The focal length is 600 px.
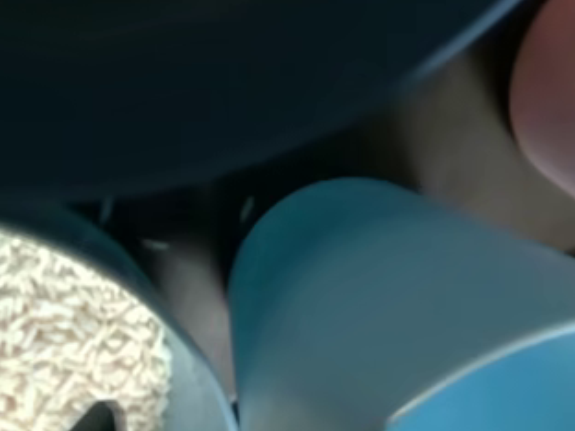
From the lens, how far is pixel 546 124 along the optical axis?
5.50 inches

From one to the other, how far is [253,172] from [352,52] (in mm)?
51

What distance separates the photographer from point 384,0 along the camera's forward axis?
0.10m

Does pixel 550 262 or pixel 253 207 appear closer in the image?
pixel 550 262

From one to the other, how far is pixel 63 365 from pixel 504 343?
110 mm

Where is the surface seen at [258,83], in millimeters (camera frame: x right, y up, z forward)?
(-5, 21, 97)

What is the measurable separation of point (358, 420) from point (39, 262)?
9.4cm

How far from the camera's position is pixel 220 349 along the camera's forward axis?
15.7 cm

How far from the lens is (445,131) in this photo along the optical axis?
151mm

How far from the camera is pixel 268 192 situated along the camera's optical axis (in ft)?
0.47

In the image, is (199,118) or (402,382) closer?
(402,382)

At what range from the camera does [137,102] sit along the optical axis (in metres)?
0.10

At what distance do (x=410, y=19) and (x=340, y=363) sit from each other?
0.05 metres

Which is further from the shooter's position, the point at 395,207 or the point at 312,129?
the point at 395,207

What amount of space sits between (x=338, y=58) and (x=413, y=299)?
1.56 inches

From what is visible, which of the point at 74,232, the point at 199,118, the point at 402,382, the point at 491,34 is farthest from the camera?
the point at 491,34

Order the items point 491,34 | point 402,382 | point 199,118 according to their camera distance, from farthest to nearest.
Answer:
point 491,34, point 199,118, point 402,382

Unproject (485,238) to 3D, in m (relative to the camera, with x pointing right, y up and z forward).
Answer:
(0.031, -0.004, 0.099)

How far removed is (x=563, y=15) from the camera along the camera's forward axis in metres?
0.13

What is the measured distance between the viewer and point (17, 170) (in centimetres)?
8.2

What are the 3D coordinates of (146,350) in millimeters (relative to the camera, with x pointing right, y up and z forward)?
(-35, -34, 146)

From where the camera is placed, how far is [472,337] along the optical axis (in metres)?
0.07

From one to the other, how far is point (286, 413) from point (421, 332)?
0.073ft
